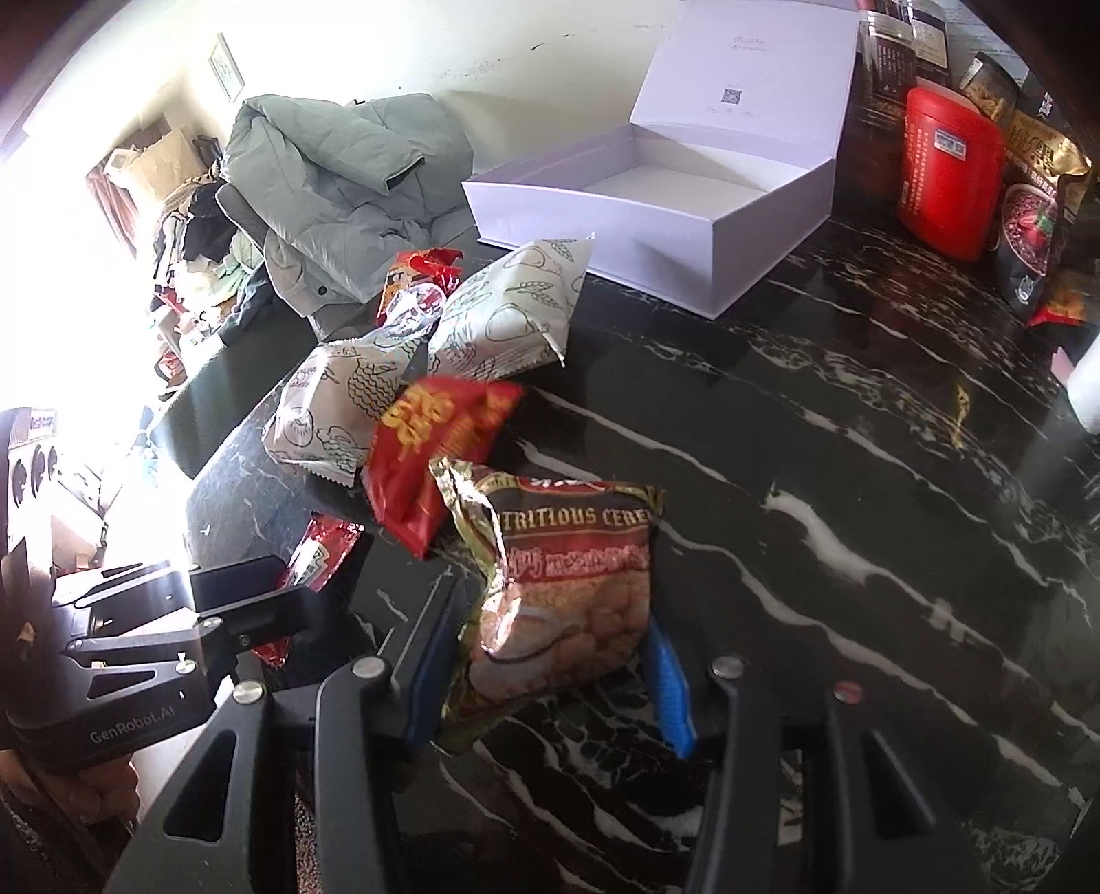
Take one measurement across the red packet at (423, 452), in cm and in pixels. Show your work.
Physical size ≈ 7.1 cm
Edge pixels: (379, 522), (471, 380)
Apparent size = √((471 − 379)² + (522 − 380)²) = 169 px
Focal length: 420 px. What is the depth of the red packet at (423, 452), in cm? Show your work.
Depth = focal length × physical size ÷ apparent size = 420 × 7.1 ÷ 169 = 17.6 cm
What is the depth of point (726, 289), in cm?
19.8
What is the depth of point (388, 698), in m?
0.07
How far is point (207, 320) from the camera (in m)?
1.45
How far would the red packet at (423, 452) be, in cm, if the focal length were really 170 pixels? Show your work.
Depth = focal length × physical size ÷ apparent size = 170 × 7.1 ÷ 169 = 7.1 cm
